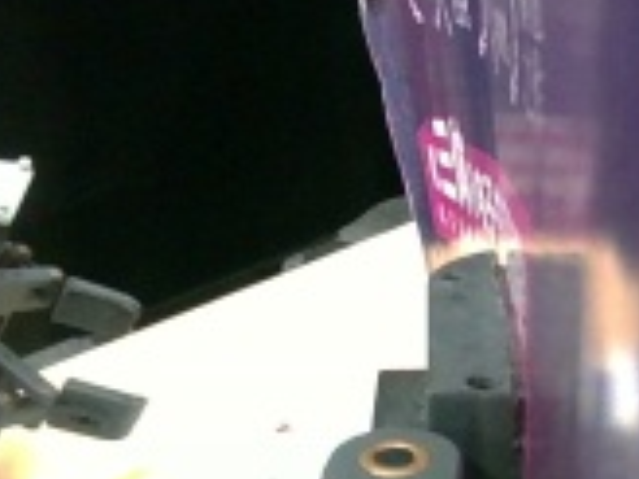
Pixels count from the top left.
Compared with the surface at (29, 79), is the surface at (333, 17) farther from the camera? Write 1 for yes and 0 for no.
1
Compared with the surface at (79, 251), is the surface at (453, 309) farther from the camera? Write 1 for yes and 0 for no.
0
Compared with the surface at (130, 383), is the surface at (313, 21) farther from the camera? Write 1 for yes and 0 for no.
1
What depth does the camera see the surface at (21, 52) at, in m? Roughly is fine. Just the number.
1.3
